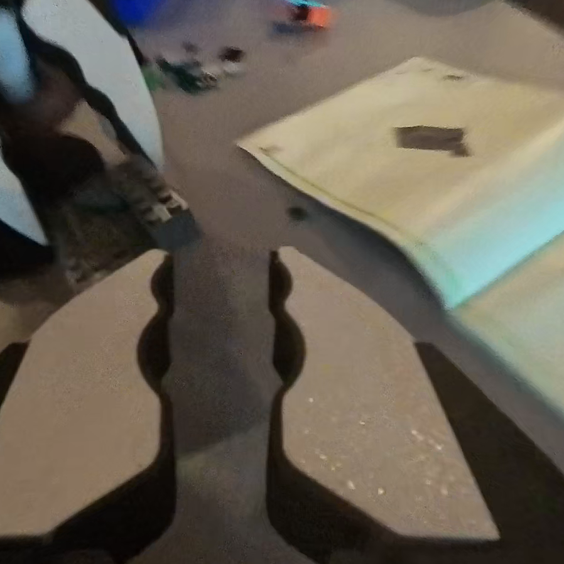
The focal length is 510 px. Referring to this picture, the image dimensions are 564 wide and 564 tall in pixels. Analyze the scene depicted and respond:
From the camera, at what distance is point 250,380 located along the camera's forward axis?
0.803ft

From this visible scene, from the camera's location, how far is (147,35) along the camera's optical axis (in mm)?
474

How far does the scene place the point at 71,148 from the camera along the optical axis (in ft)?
1.126

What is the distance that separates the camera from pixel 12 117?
0.806ft

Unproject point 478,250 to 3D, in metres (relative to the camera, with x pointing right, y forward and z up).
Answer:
(0.098, 0.274, 0.016)

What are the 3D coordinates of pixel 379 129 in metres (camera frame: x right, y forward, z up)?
(0.064, 0.361, 0.105)

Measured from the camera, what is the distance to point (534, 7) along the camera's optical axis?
0.474 metres

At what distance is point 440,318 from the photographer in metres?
0.268

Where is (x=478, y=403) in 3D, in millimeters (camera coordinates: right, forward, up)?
(31, 85, -20)

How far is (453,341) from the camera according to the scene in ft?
0.850

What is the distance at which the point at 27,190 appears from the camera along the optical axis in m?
0.189

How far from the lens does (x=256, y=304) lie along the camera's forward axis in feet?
0.897
